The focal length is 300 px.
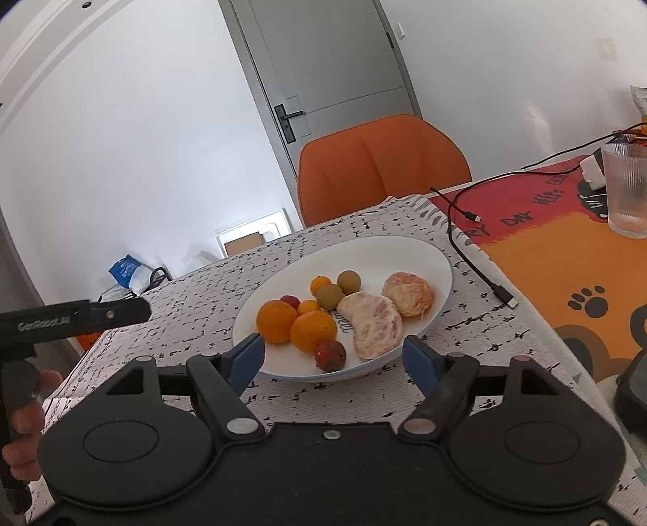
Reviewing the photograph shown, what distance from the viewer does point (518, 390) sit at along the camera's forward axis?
6.3 cm

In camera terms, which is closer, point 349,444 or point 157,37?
point 349,444

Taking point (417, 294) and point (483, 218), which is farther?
point (483, 218)

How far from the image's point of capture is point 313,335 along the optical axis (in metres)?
0.237

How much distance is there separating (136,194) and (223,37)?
1.147 meters

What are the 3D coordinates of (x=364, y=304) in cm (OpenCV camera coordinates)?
(2.9, 3.3, 26.7)

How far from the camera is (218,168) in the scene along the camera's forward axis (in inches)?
65.33

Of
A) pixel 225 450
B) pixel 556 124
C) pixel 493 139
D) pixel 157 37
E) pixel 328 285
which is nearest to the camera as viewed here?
pixel 225 450

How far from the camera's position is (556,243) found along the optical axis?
0.916 feet

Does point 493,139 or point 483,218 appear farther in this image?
point 493,139

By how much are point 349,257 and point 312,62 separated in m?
1.586

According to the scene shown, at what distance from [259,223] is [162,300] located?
1.319 metres

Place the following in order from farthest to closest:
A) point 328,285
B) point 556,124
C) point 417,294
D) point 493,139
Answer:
point 493,139
point 556,124
point 328,285
point 417,294

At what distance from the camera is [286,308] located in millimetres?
275

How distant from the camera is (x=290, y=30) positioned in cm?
133.2

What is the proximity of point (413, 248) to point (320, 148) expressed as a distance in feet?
1.932

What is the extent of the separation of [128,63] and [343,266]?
2.086 metres

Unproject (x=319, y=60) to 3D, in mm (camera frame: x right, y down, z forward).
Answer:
(-70, -1179, 1429)

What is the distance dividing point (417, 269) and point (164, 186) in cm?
186.9

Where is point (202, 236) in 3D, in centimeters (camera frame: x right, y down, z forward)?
(-84.0, -20.1, 182.8)

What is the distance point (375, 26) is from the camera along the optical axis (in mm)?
1347

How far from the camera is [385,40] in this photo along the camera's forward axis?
138.7 cm

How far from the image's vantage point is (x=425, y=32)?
1030mm
